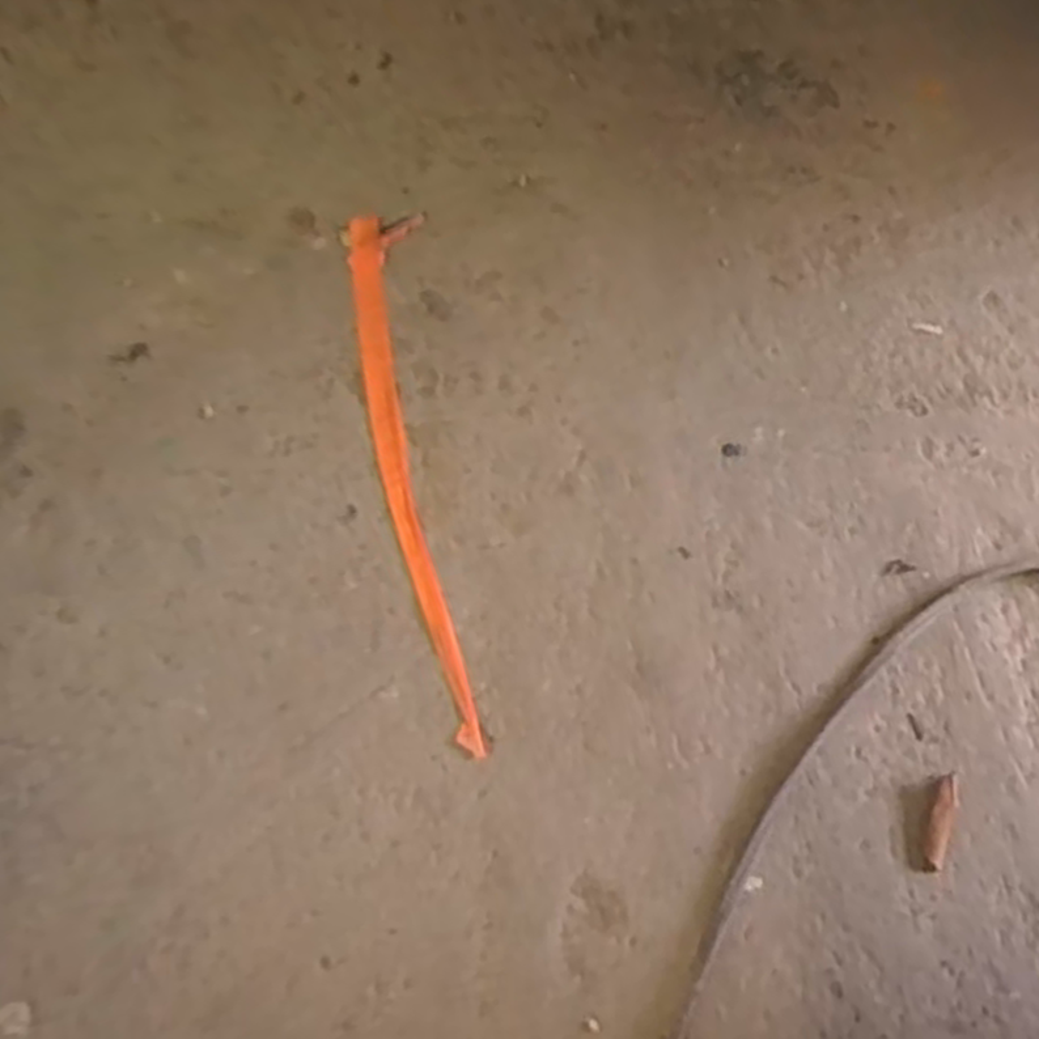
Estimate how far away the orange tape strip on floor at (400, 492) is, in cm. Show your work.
Edges: (357, 218), (459, 746)
Physical size ≈ 31.9 cm
Size in the image = √((459 − 357)² + (746 − 218)²) = 538 px
Focal length ≈ 980 px
Distance from the camera = focal length × physical size / size in the image = 980 × 31.9 / 538 = 58.1 cm
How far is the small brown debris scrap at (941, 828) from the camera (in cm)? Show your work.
Edges: (950, 773), (929, 872)
Physical size ≈ 5.6 cm
Size in the image = √((950 − 929)² + (872 − 773)²) = 101 px
Distance from the camera = focal length × physical size / size in the image = 980 × 5.6 / 101 = 54.3 cm
